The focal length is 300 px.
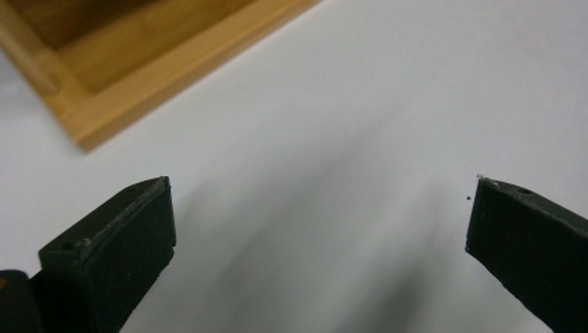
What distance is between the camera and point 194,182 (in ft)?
0.45

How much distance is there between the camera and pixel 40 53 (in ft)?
0.55

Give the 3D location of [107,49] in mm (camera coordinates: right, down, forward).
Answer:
(-110, -69, 176)

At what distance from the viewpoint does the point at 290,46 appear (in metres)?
0.18

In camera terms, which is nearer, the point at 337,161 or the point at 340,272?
the point at 340,272

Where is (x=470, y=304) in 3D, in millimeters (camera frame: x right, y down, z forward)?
(67, 52, 113)

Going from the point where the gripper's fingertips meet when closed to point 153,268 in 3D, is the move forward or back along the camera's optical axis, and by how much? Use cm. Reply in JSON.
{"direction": "back", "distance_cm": 3.7}

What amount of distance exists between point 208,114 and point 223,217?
0.06 meters

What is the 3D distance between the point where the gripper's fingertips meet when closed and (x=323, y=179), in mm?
25

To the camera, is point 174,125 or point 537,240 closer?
point 537,240

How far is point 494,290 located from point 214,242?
0.11 metres

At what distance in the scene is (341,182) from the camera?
0.14 meters

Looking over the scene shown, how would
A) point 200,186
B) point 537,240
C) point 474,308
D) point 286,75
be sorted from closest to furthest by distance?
1. point 537,240
2. point 474,308
3. point 200,186
4. point 286,75

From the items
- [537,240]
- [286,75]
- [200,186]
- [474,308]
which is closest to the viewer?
[537,240]

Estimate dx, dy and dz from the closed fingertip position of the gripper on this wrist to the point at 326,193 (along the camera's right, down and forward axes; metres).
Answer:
(0.005, 0.005, 0.022)

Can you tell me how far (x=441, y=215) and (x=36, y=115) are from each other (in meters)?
0.21

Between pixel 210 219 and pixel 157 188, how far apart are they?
0.176 ft

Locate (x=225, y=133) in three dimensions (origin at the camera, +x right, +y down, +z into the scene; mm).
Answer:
(-34, -16, 151)

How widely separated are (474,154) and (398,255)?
0.214 ft

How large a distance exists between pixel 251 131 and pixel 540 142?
0.467ft

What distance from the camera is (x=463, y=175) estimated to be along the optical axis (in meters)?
0.14

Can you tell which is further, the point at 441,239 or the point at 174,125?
the point at 174,125

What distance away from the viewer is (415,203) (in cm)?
13.3

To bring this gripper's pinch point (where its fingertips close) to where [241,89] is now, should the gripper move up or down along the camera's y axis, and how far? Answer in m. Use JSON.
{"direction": "up", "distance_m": 0.050}

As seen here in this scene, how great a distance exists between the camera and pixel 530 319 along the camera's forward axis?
11.0cm

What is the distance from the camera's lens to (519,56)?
175 millimetres

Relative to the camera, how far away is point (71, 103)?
148 mm
